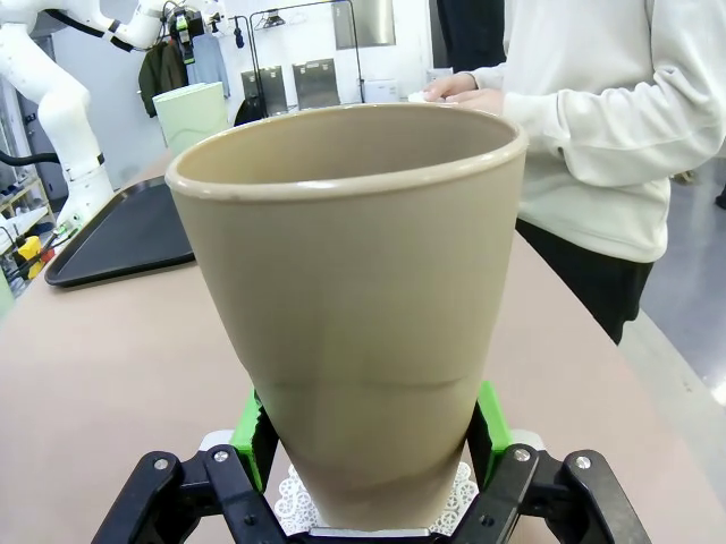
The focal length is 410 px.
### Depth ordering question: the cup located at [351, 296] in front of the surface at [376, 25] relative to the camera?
Yes.

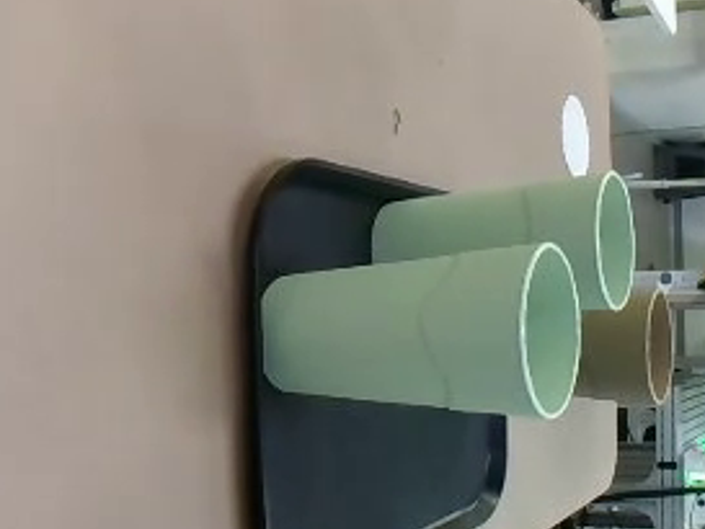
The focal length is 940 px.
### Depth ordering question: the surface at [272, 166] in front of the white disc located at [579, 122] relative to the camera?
Yes.

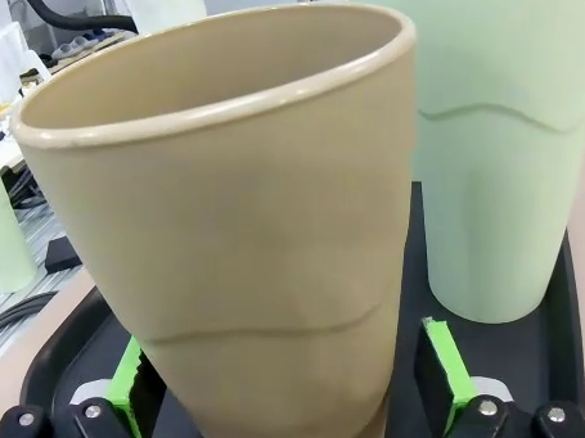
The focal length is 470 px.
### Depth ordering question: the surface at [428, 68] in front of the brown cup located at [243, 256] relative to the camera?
No.

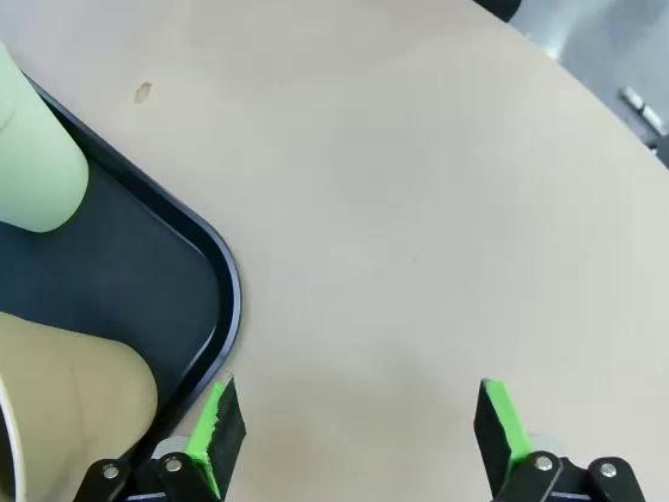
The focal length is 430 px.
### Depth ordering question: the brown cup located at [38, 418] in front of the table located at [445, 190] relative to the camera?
Yes.

